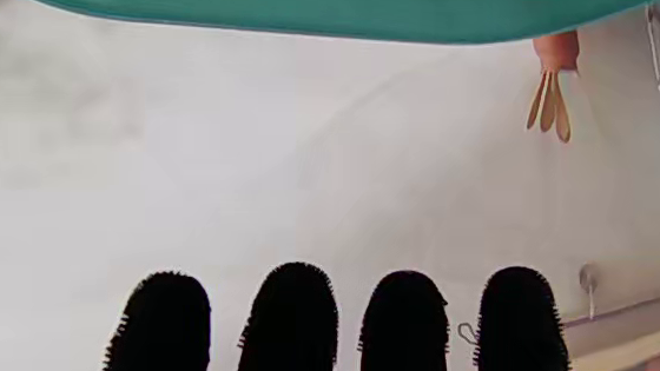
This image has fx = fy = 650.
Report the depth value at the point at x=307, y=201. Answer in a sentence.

It's about 563 mm away.

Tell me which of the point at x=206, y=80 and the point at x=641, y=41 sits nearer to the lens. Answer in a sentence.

I'd say the point at x=206, y=80.

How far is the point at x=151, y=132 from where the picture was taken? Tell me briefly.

Roughly 508 mm from the viewpoint.

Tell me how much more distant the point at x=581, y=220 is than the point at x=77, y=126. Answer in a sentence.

That's about 237 mm.

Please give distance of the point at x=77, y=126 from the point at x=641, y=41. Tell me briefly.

~674 mm

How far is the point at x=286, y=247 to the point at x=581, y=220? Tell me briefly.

Around 367 mm, point to point.

